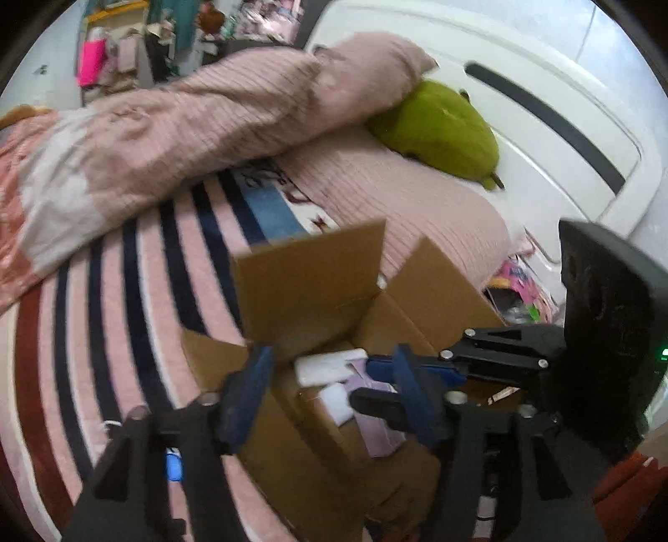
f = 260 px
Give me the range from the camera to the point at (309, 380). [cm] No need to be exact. 25 centimetres
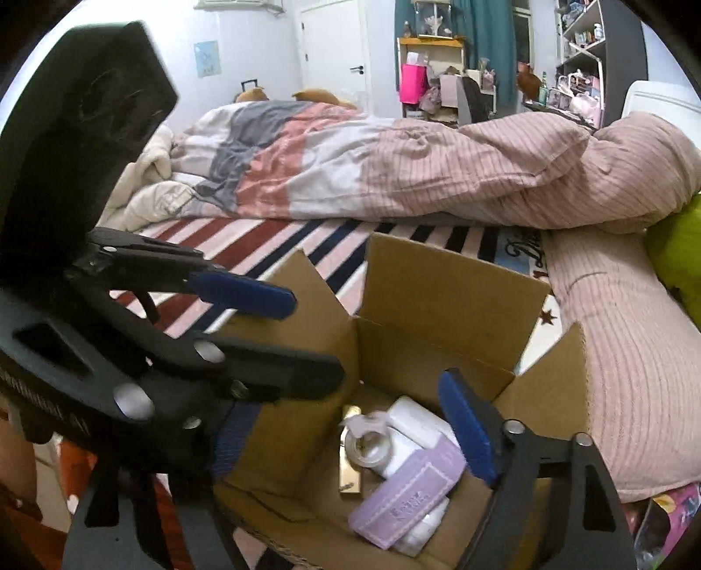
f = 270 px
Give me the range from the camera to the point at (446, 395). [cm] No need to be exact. 10 centimetres
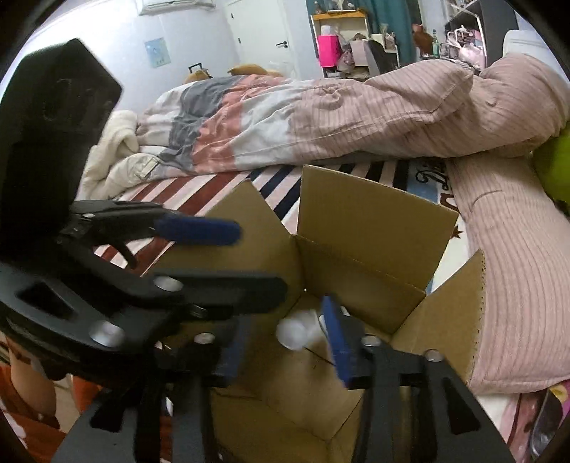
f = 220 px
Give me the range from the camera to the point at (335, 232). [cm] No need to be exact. 18 centimetres
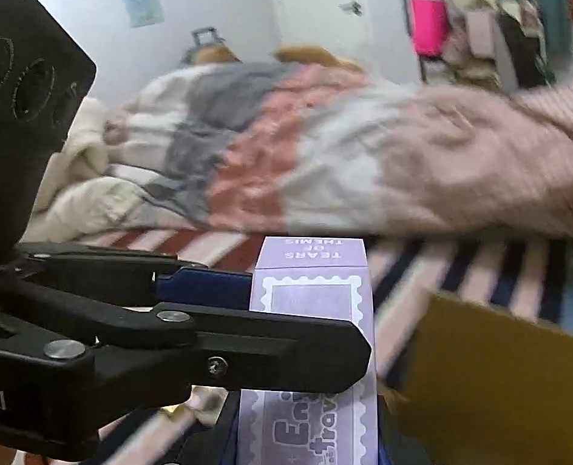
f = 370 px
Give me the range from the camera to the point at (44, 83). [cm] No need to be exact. 8 centimetres
